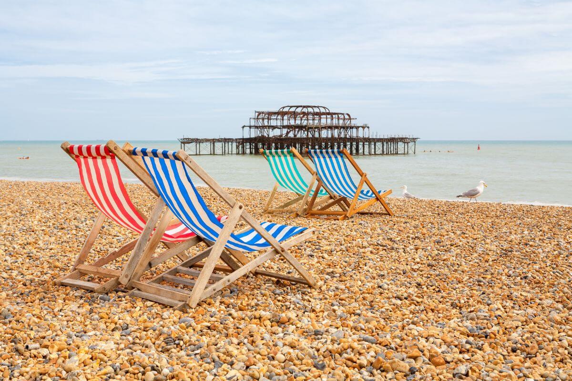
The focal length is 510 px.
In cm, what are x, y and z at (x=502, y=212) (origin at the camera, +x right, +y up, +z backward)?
(311, -31, -735)

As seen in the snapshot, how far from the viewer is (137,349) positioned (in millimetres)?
2273

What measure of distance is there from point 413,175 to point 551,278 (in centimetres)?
1988

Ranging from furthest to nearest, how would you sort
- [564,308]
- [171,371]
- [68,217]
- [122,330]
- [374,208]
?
1. [374,208]
2. [68,217]
3. [564,308]
4. [122,330]
5. [171,371]

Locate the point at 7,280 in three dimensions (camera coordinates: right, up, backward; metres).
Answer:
(-1.82, -0.59, -3.35)

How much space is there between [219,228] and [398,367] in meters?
1.27

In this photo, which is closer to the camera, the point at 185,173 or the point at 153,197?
the point at 185,173

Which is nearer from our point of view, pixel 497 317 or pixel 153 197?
pixel 497 317

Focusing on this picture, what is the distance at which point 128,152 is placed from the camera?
279 centimetres

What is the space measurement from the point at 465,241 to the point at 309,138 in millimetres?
34961

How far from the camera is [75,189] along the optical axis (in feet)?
33.8

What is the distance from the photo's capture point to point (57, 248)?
4.32 meters

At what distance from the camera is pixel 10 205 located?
6.87 meters

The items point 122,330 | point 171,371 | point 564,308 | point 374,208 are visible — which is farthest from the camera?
point 374,208

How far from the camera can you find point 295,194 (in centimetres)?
1027

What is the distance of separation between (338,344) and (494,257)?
235 centimetres

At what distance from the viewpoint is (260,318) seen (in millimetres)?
2734

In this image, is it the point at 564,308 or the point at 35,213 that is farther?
the point at 35,213

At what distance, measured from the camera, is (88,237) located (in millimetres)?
3379

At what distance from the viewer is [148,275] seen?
362cm

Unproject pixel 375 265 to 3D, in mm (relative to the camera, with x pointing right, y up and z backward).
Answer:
(682, -577, -3900)

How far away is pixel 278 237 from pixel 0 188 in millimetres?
8541

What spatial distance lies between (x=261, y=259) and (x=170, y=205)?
66 cm
